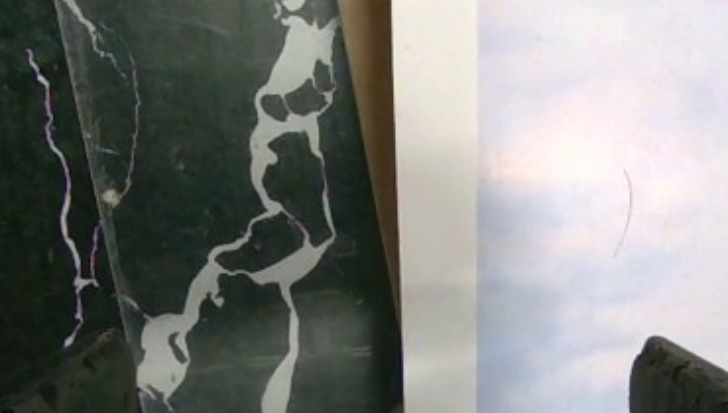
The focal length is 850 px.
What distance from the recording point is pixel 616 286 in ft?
0.619

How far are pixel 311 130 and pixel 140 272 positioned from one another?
47 millimetres

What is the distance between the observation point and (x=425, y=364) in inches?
7.19

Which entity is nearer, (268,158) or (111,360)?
(111,360)

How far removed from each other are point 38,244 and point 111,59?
0.134ft

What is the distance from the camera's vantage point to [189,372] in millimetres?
191

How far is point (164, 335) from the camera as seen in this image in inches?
7.39

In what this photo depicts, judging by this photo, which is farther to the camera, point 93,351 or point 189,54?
point 189,54

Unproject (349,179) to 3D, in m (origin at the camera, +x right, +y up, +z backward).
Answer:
(-0.003, 0.006, -0.187)

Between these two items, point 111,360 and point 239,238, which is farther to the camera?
point 239,238

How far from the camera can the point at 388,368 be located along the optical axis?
20.3cm

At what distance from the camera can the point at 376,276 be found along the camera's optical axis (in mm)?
195

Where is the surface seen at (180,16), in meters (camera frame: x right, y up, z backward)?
(-0.036, 0.037, -0.169)

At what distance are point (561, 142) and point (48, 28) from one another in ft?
0.339

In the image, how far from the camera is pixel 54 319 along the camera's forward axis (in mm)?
181

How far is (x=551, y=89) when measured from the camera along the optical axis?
6.80 inches

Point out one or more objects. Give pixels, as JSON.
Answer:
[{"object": "clear pane", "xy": [225, 260]}]

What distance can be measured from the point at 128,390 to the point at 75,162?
50 millimetres
